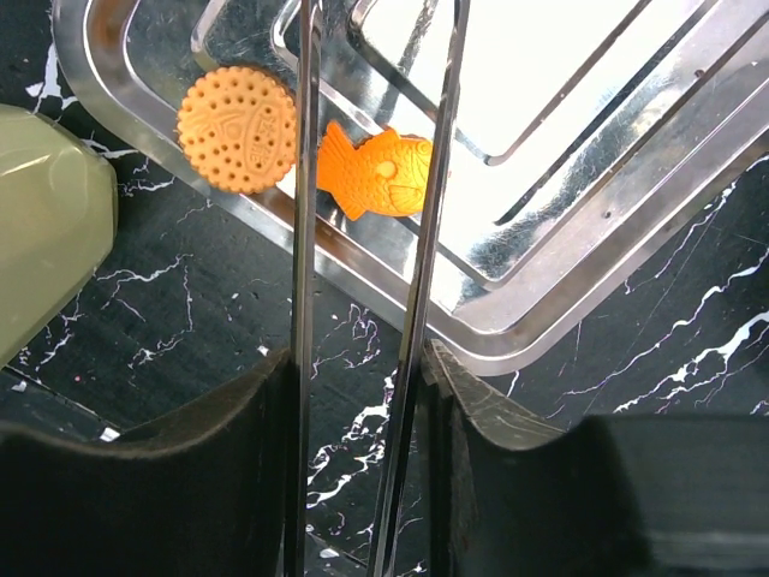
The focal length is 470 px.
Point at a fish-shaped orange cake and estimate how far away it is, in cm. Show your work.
Pixel: (377, 177)
Endpoints: (317, 167), (426, 181)
Apparent size = √((426 − 317)² + (181 − 167)²) = 110 px
Actual size ≈ 4.6 cm
Distance = focal length × actual size ÷ apparent size = 470 × 4.6 ÷ 110 = 19.7 cm
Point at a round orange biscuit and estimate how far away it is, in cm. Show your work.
Pixel: (236, 126)
Endpoints: (237, 66), (237, 192)
Apparent size = 192 − 66 = 126 px
Actual size ≈ 4.8 cm
Distance = focal length × actual size ÷ apparent size = 470 × 4.8 ÷ 126 = 17.9 cm
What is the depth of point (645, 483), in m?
0.03
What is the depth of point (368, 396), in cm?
26.8
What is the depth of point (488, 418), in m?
0.08
